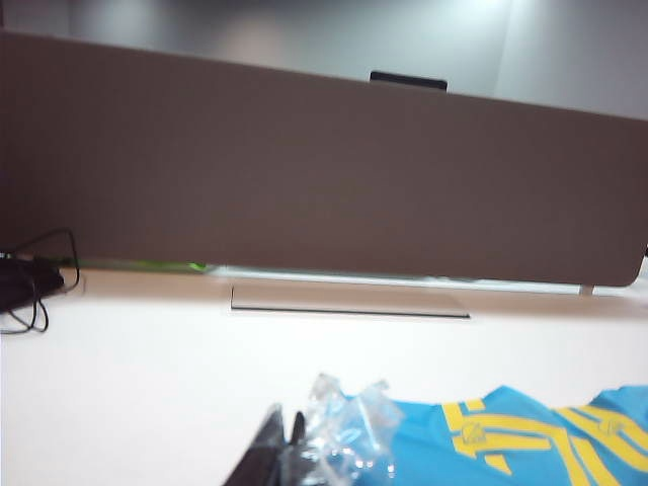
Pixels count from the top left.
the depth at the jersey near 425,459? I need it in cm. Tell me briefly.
Depth: 34.7 centimetres.

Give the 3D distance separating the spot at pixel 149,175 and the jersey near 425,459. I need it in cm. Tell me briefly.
Roughly 56.9 centimetres in a straight line.

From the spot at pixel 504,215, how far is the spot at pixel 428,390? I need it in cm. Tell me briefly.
Looks like 43.6 centimetres.

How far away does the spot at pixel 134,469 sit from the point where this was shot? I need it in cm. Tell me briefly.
It's about 35.3 centimetres away.

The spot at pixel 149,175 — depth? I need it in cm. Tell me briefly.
Its depth is about 70.7 centimetres.

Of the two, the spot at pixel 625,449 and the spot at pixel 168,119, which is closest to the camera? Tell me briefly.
It looks like the spot at pixel 625,449 is nearer.

